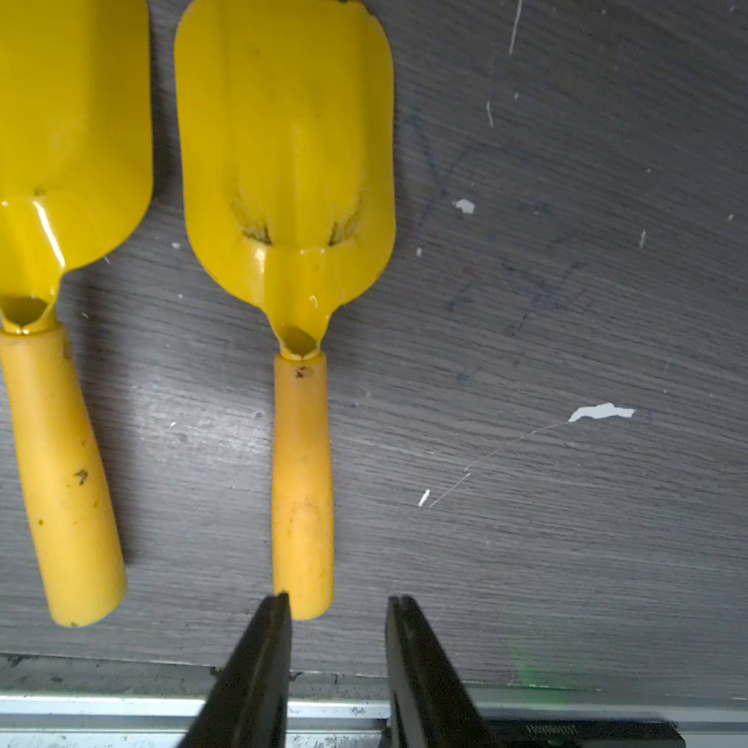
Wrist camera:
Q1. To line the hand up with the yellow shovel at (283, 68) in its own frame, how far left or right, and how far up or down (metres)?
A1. Move the gripper 0.019 m to the left and 0.106 m up.

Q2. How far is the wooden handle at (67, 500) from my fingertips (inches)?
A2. Around 3.7 in, I'd say.

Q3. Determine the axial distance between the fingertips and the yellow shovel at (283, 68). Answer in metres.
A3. That'd be 0.069 m.

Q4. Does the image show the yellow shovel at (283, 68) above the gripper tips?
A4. Yes.

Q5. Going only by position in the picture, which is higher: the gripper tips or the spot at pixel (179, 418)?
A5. In the picture, the spot at pixel (179, 418) appears higher than the gripper tips.

